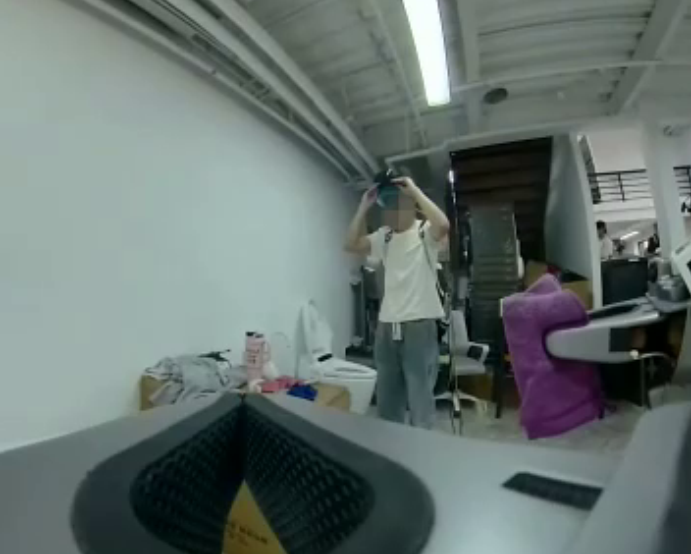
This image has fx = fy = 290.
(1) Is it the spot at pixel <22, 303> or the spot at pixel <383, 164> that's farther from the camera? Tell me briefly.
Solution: Looks like the spot at pixel <383, 164>.
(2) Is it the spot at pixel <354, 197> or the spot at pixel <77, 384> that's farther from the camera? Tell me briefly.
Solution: Looks like the spot at pixel <354, 197>.
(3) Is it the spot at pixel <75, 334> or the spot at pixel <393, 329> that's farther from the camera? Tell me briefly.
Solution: Looks like the spot at pixel <393, 329>.
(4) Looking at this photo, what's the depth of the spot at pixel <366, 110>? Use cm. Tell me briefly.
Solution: 275 centimetres or so.
